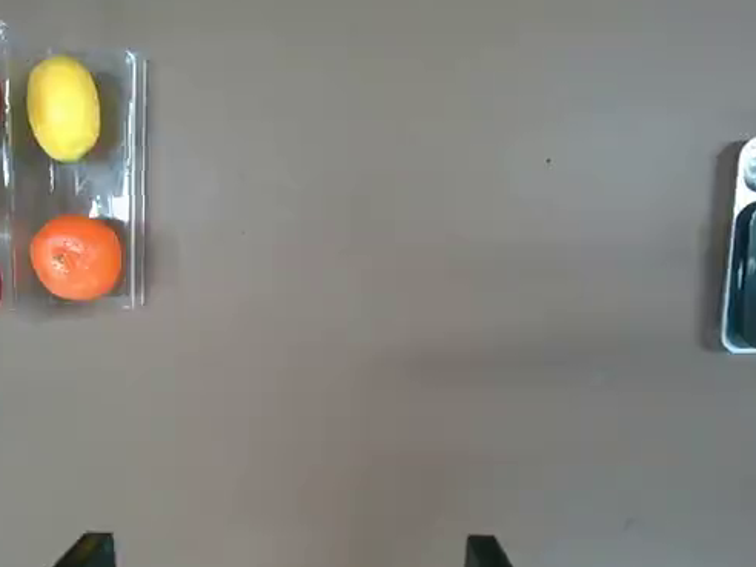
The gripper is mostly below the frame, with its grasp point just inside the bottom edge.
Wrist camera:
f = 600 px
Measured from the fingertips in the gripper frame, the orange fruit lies 21cm to the left, 9cm up and 35cm forward.
